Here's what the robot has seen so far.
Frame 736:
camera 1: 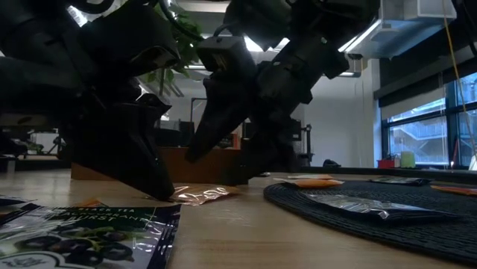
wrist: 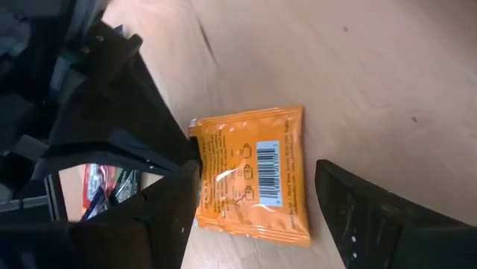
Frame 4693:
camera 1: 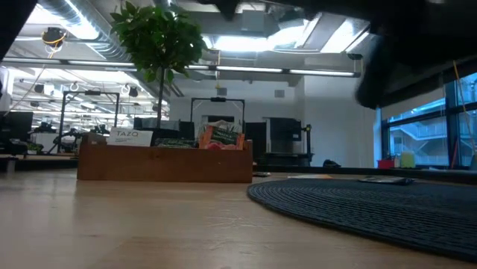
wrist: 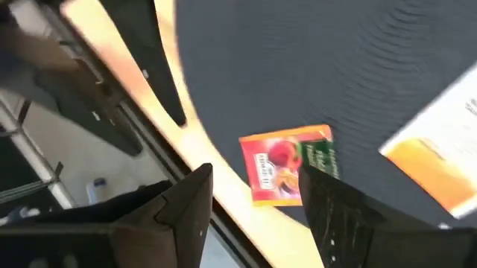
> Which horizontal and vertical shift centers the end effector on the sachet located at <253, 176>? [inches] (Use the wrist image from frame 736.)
left by 0.1in, down by 0.2in
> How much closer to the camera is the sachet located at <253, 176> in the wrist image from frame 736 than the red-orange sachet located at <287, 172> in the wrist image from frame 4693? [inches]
3.5in
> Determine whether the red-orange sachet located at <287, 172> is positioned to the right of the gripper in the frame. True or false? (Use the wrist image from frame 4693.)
true
